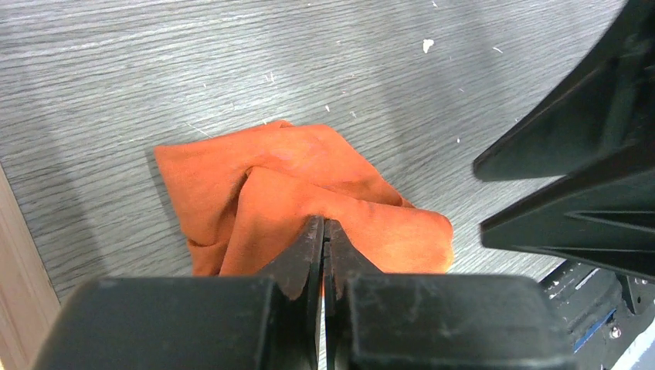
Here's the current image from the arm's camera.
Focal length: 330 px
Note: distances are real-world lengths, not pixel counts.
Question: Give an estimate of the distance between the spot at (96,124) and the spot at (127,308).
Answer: 5.0in

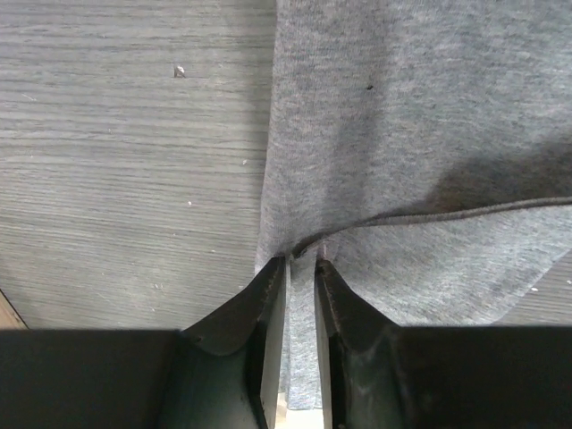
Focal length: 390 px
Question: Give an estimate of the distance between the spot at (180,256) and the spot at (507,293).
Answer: 5.4in

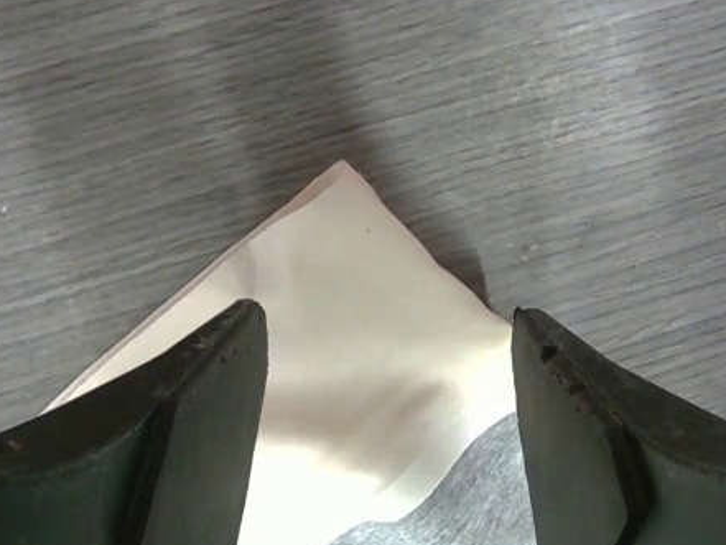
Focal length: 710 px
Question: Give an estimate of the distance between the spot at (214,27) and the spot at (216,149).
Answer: 1.0in

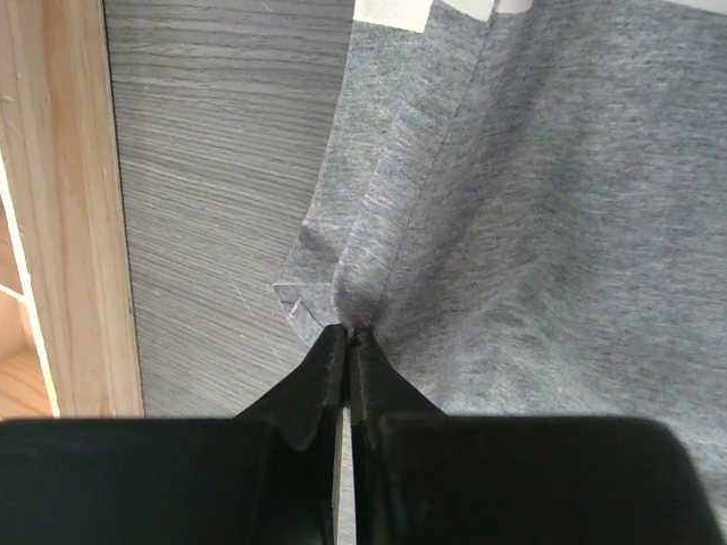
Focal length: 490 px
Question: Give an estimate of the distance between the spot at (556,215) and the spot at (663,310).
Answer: 1.5in

